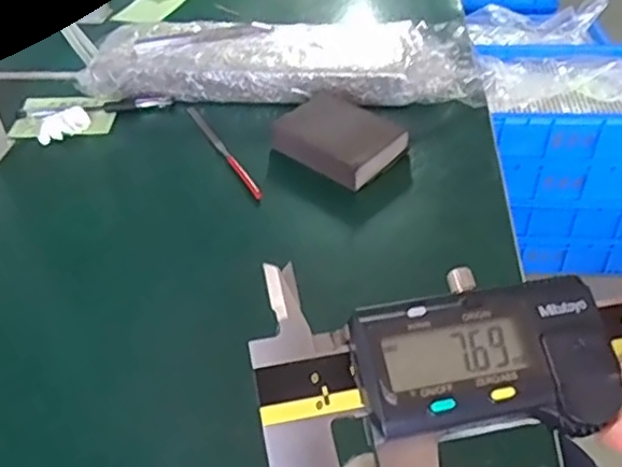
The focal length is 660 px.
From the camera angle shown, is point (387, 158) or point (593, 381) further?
point (387, 158)

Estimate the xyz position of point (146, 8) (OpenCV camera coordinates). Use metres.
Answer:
(-0.197, -0.270, 0.792)

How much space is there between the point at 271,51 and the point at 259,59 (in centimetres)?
2.0

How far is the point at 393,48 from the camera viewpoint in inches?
23.46

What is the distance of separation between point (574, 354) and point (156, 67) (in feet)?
1.758

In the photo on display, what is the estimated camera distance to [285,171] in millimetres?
534

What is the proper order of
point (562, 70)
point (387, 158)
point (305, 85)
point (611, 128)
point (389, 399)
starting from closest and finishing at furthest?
point (389, 399) → point (387, 158) → point (305, 85) → point (611, 128) → point (562, 70)

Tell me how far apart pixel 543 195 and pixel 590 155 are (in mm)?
113

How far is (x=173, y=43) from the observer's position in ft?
2.071

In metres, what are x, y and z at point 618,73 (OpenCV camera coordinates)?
(0.578, -0.301, 1.243)

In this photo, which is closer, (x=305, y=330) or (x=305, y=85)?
(x=305, y=330)

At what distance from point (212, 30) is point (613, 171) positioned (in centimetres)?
88.8

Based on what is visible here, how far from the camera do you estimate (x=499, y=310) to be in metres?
0.153

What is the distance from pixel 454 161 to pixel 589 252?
0.901m

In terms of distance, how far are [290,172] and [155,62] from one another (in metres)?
0.188

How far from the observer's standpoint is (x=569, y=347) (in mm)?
150

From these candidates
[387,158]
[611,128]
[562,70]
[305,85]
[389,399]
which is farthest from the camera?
[562,70]

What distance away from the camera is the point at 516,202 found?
1275 millimetres

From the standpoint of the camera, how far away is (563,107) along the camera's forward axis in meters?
1.221

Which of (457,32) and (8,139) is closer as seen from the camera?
(8,139)

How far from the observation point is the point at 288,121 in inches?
21.35

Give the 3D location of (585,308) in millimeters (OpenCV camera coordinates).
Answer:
(64, 18, 155)

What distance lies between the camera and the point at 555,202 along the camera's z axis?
1281 millimetres
